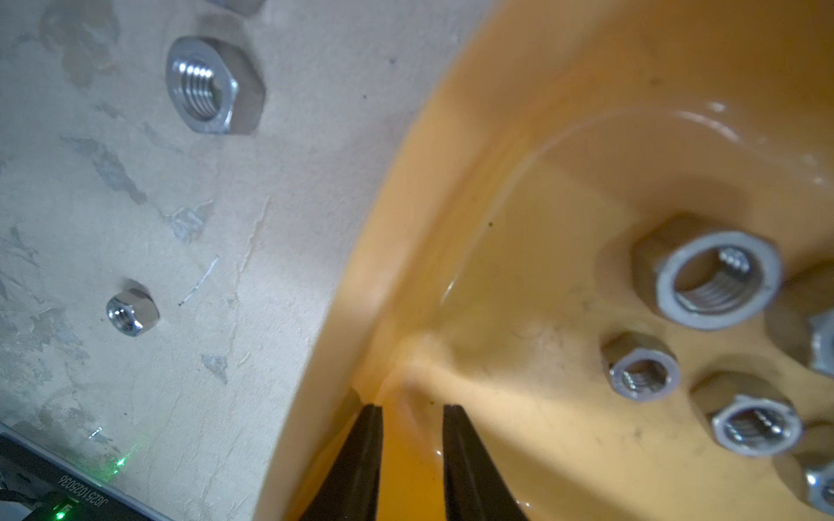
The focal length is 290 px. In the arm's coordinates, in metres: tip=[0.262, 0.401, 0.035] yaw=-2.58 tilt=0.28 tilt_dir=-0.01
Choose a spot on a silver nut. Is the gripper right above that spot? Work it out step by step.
Silver nut: pixel (131, 308)
Going straight down, the gripper lands at: (425, 381)
Gap right in the image ~ -0.142 m
Gap up in the image ~ 0.013 m
Image right, in the arm's axes = (cos(yaw), sin(yaw)) = (cos(-2.58), sin(-2.58)) = (-0.846, -0.533)
Image up, in the arm's axes = (-sin(yaw), cos(yaw)) = (0.533, -0.846)
Move = gap right * image right + gap up * image up = -0.142 * (-0.846, -0.533) + 0.013 * (0.533, -0.846) = (0.127, 0.065) m
New position = tip + move = (0.262, 0.401) + (0.127, 0.065) = (0.389, 0.466) m
Length of the move = sqrt(0.127**2 + 0.065**2) = 0.143 m
Lined up (within 0.02 m)? 0.143 >= 0.02, so no
